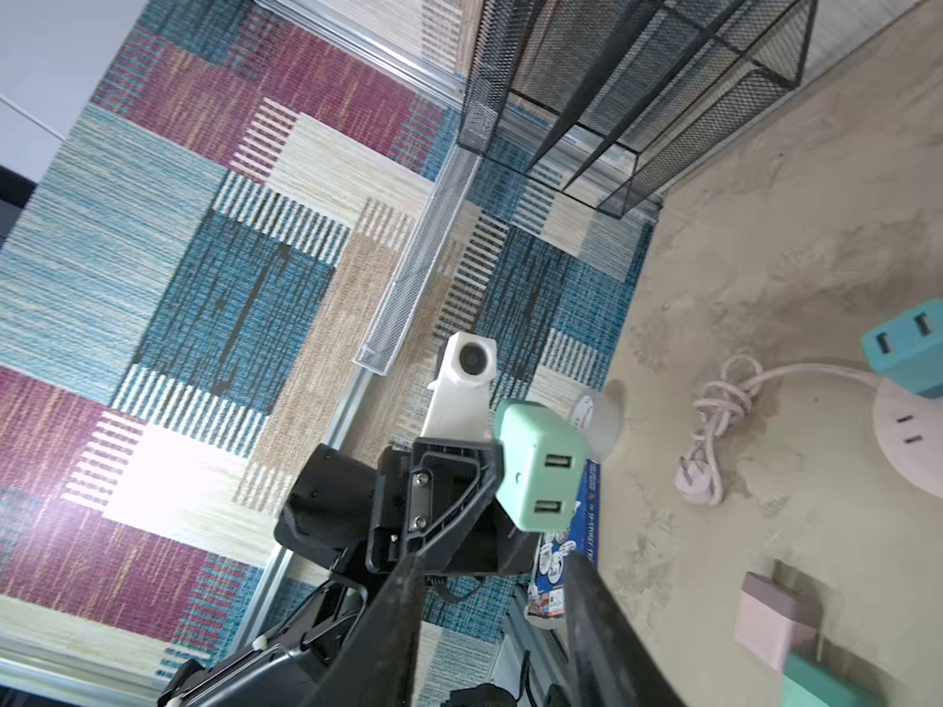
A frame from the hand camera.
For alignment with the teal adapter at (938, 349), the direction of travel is right.
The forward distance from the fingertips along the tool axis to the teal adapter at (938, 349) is 0.113 m.
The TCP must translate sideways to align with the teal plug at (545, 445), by 0.021 m to the right.
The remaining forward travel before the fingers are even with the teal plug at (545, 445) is 0.058 m.
